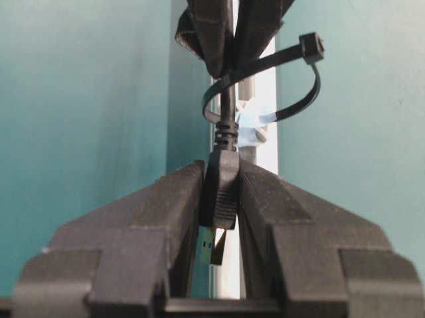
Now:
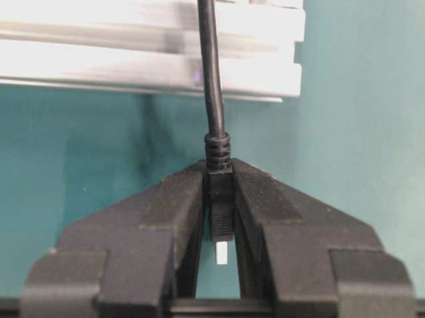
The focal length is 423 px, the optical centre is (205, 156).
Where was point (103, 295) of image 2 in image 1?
on the gripper
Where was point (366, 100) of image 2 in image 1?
out of view
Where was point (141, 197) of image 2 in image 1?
on the gripper
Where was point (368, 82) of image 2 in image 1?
out of view
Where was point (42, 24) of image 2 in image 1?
out of view
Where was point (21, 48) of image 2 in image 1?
out of view
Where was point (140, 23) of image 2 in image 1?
out of view
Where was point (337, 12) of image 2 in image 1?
out of view
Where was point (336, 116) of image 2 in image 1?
out of view
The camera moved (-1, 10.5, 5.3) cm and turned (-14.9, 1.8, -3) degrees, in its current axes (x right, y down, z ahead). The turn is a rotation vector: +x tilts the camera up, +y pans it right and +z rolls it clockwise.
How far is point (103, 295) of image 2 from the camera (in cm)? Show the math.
Same point in image 1: it moves with the camera, so can't triangulate
Depth by eye: about 6.2 cm
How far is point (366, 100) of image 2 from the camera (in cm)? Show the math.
Same point in image 1: out of view, so can't triangulate
Depth by eye: about 17.4 cm
